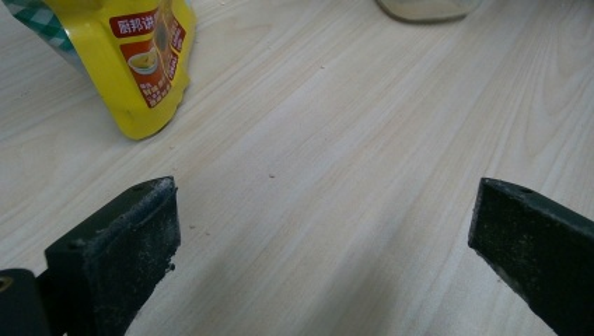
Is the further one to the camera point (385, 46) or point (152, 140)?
point (385, 46)

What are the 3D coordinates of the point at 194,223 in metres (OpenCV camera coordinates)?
(-0.042, 0.022, 0.123)

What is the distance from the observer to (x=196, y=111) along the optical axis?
15.2 cm

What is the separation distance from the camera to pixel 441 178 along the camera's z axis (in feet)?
0.47

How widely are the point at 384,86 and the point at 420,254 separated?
9.6 cm

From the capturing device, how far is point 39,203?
0.398 feet

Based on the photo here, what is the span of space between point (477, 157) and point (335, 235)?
0.284ft

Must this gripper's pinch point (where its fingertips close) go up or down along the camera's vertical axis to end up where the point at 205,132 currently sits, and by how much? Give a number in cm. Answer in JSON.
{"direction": "up", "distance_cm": 2.5}

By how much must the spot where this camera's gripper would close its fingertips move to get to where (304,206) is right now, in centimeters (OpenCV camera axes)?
(-0.6, 0.9, 1.7)

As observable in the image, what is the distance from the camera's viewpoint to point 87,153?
0.14 meters

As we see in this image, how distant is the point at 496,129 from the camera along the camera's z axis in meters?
0.16

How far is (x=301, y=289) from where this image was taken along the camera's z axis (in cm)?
11.4

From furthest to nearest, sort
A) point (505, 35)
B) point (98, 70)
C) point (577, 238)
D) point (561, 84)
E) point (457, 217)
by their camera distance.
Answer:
point (505, 35) > point (561, 84) > point (457, 217) > point (98, 70) > point (577, 238)

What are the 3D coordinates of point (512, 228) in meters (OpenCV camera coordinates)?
(0.053, 0.015, 0.074)

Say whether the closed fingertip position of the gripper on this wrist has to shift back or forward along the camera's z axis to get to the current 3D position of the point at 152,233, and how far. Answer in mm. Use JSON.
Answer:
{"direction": "back", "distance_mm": 41}

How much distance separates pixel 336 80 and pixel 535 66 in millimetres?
135

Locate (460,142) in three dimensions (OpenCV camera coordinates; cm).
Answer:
(8.4, -1.4, 15.7)

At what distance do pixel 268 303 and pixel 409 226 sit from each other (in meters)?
0.07

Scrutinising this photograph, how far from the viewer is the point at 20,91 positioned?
14.9cm

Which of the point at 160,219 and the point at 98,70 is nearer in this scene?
the point at 160,219

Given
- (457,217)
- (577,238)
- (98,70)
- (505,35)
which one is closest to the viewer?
(577,238)

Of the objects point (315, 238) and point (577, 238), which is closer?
point (577, 238)

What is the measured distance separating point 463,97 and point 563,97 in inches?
2.61

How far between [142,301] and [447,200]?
12.6 centimetres

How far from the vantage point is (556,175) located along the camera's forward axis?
0.15m

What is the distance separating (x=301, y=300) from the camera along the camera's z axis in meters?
0.11

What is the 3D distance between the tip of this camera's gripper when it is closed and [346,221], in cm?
2.4
